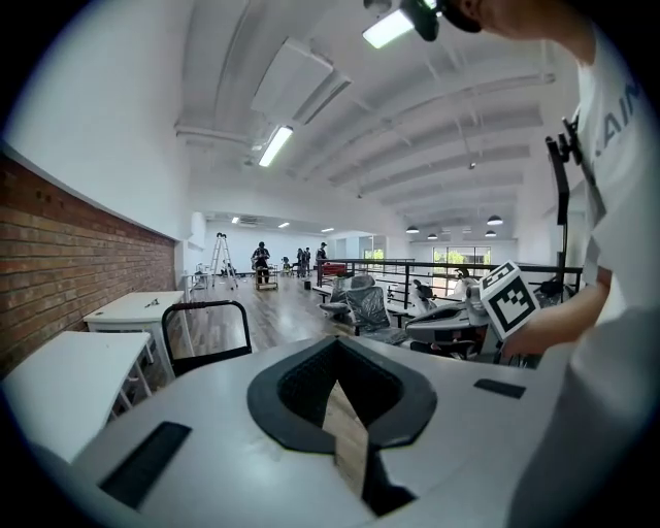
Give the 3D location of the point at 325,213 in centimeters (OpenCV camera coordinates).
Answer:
(-18.8, -149.4, 472.0)

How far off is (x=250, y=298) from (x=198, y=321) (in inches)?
62.94

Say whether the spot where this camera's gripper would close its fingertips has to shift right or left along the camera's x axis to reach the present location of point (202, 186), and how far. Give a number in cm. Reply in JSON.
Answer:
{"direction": "left", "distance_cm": 287.8}

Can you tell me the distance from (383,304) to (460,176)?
456.6 centimetres

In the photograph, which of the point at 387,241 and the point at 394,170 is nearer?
the point at 394,170

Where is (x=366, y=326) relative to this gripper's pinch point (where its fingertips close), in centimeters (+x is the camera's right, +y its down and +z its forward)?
(41.4, 72.4, 165.3)

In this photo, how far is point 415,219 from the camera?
18.266ft

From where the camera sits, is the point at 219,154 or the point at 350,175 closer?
the point at 219,154

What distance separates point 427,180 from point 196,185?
6.170 m

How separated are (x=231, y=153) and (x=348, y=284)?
10.727 feet

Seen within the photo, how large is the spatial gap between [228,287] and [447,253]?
7.887 m

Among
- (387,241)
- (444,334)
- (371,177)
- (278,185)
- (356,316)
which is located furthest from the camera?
(387,241)

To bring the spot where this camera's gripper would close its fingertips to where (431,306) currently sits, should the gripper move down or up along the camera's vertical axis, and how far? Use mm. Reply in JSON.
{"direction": "down", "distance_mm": 407}

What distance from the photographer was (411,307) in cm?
279.8

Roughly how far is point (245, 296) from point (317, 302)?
6.457 feet

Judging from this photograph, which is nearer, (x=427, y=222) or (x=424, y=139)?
(x=424, y=139)

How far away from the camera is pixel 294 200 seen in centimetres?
410.4

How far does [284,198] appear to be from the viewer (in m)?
3.913

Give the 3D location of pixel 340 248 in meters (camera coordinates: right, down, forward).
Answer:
(0.334, -0.490, 5.475)

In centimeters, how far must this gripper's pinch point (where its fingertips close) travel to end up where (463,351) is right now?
22.6

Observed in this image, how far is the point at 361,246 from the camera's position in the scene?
5.372 meters

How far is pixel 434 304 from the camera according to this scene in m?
1.377

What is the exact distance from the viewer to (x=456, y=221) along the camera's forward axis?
490.6 centimetres

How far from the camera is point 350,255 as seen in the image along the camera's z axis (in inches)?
213.55

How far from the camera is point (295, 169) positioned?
3715mm

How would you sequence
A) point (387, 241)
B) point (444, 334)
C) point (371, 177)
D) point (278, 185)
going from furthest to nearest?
point (387, 241), point (371, 177), point (278, 185), point (444, 334)

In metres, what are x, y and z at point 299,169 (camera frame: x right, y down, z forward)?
(-0.840, -2.439, 3.715)
